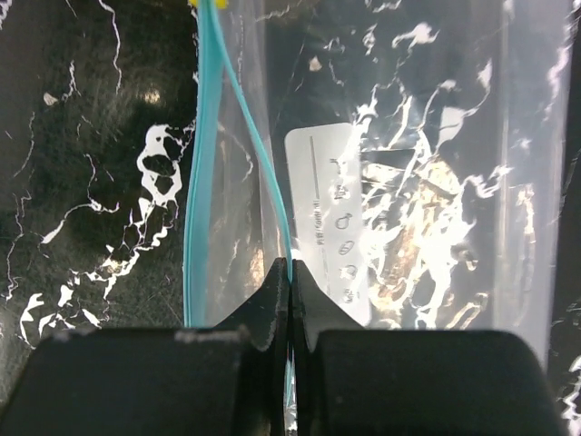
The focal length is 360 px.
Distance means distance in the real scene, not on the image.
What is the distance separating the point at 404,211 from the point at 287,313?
0.133 metres

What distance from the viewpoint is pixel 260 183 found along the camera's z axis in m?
0.195

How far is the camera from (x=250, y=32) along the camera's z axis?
0.175 metres

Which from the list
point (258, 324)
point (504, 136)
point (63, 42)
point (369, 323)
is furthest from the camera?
point (369, 323)

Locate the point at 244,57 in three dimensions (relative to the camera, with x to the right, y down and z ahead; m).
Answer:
(-0.025, -0.082, 0.178)

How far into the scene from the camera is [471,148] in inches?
7.74

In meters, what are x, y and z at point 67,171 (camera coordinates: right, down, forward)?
(-0.122, -0.027, 0.189)

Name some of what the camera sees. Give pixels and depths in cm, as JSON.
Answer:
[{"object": "teal zipper", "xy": [192, 182], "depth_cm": 19.3}]

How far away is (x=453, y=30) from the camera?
7.06 inches

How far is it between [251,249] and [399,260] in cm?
8.8

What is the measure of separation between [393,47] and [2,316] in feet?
0.888

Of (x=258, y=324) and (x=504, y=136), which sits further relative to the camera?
(x=504, y=136)

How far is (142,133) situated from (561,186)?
0.238 m

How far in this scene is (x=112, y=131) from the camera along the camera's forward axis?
18.5cm

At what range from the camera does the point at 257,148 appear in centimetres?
19.0

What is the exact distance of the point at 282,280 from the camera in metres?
0.118

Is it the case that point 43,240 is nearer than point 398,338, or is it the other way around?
point 398,338

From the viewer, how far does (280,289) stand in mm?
108
